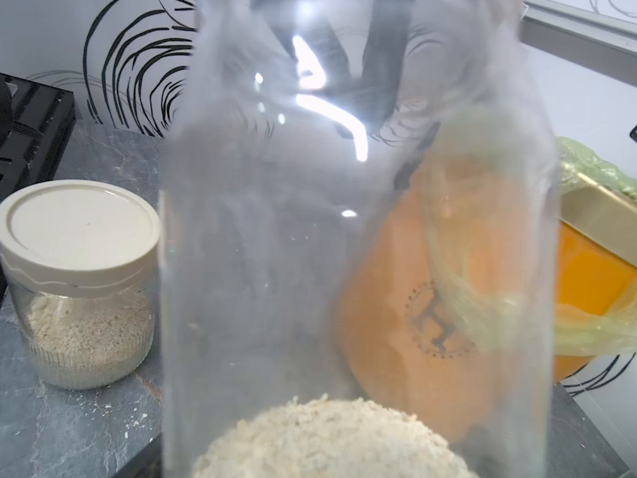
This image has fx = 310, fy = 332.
How far am I from the lid at column 76, row 231, measured at the fingertips? No need to be exact. Write numbers in words.
Eighteen centimetres
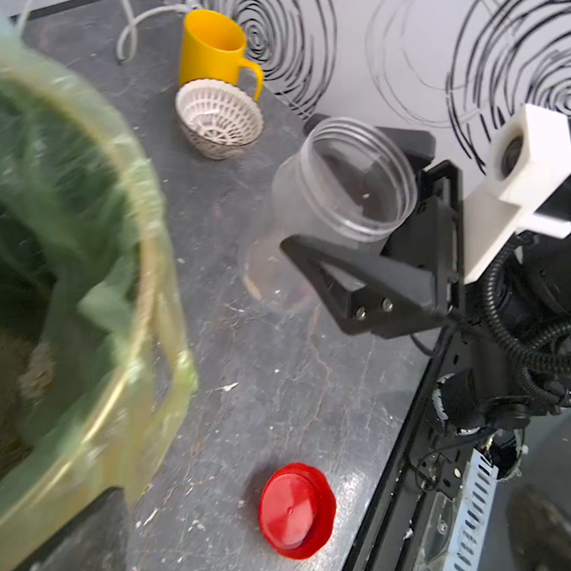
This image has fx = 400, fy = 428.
How far am I from the red lid at column 296, row 505, measured at the fingertips? No need to be exact. Write numbers in words.
Thirty-three centimetres
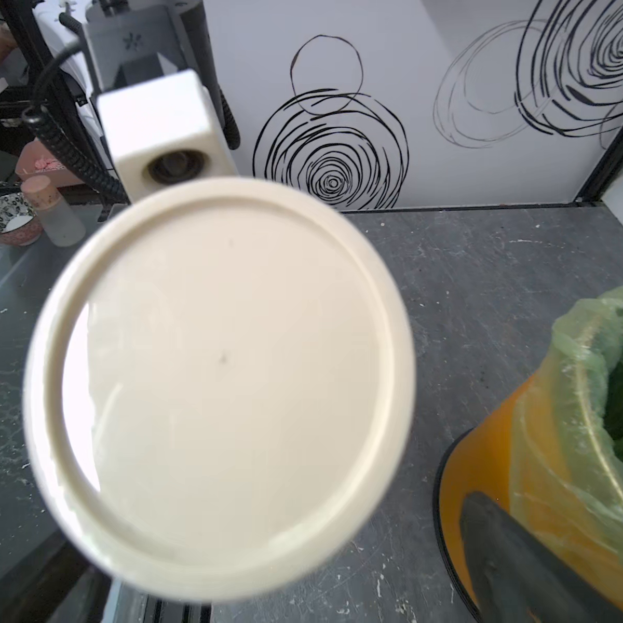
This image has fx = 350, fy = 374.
How far am I from the cream lid at column 220, row 370, measured at the fingertips? No need to be exact. Write numbers in words.
Five centimetres
